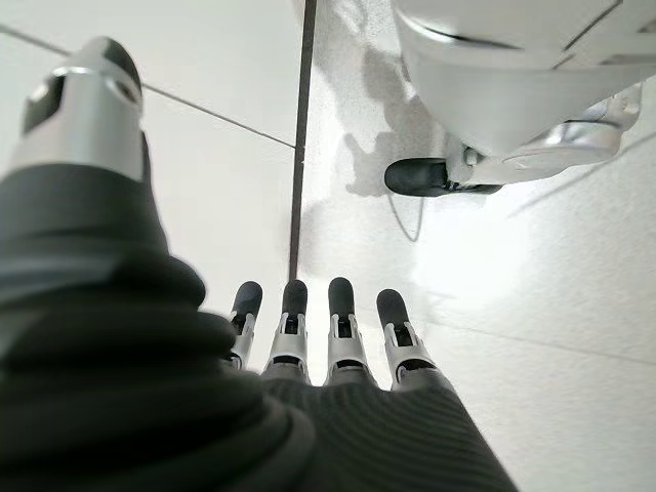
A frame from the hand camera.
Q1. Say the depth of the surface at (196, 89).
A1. 31.3cm.

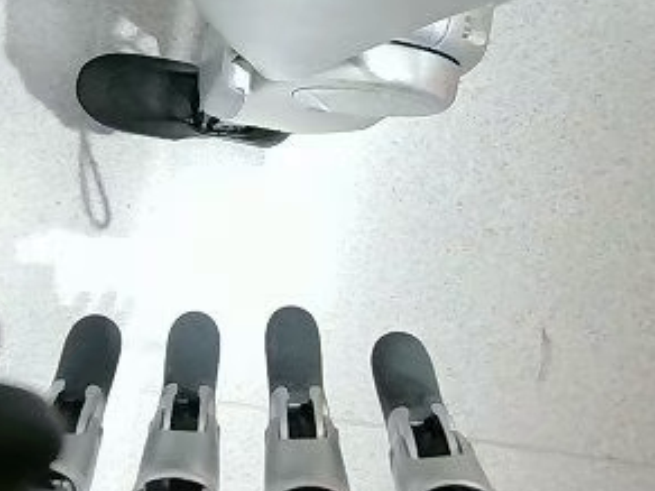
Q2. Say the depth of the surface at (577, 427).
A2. 72.0cm.

